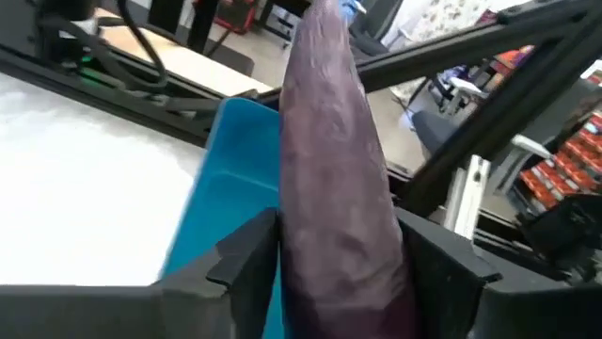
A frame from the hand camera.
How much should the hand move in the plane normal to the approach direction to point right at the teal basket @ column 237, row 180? left by 6.6 cm; down by 3.8 cm
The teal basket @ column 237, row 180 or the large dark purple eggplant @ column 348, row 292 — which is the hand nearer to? the large dark purple eggplant
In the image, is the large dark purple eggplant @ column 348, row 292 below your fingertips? yes
